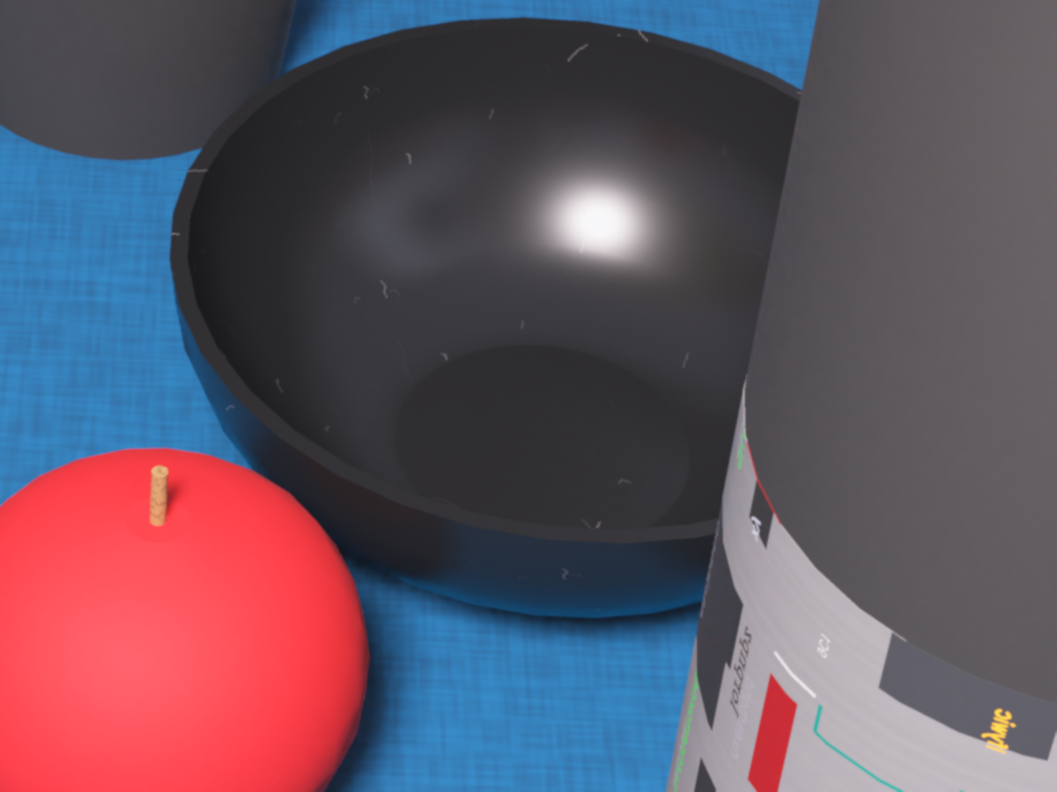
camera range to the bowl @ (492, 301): 66 centimetres
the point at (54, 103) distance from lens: 68 centimetres
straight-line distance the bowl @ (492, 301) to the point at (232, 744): 16 centimetres
